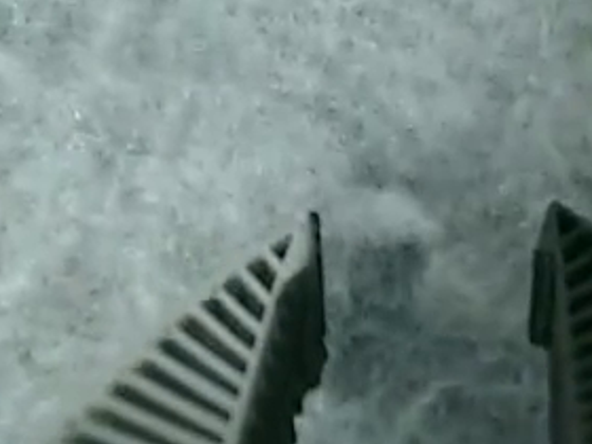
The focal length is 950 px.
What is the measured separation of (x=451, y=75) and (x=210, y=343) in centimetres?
6.8

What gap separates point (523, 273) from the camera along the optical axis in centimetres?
14.7

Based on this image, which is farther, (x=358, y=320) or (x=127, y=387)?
(x=358, y=320)

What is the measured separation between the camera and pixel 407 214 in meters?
0.151

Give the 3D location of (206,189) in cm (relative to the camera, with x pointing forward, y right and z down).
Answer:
(15.5, -1.4, -0.5)

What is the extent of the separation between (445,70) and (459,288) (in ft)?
0.117

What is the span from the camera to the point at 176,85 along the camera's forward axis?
15.9cm

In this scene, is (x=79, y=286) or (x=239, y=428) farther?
(x=79, y=286)

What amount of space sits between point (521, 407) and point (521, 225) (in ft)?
0.091

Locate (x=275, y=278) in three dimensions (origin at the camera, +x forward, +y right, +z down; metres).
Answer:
(0.117, -0.002, 0.007)

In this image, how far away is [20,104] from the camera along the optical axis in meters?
0.161

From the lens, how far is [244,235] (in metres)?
0.153

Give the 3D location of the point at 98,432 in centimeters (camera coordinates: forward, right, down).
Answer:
(9.6, -1.8, 2.0)

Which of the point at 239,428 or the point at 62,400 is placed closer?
the point at 239,428

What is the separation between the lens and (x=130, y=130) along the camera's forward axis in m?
0.158

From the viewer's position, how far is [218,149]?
6.14 inches

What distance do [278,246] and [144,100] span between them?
0.153 feet

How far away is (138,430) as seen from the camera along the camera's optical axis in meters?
0.096

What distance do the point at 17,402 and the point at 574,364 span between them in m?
0.089

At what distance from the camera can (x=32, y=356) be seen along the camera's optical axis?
0.154 meters

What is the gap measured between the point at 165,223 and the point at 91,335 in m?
0.020
